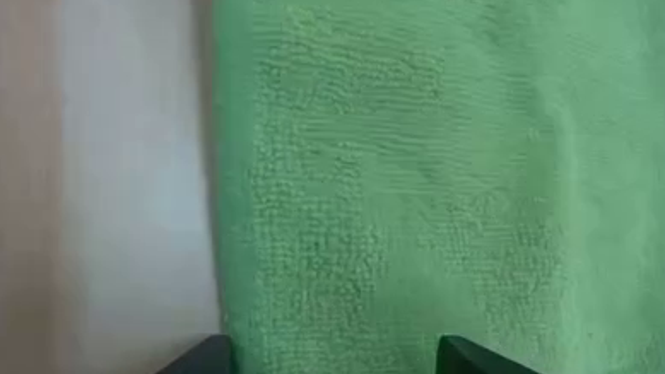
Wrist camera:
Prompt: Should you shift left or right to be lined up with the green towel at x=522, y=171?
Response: right

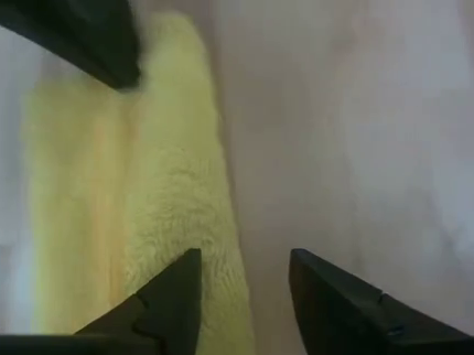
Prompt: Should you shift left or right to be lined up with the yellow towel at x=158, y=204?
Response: left

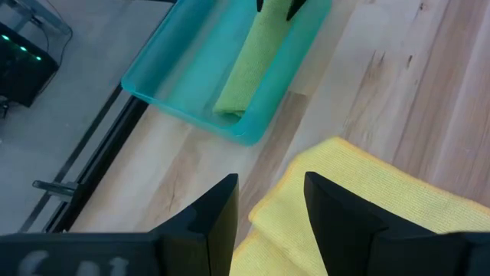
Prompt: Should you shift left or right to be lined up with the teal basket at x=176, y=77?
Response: left

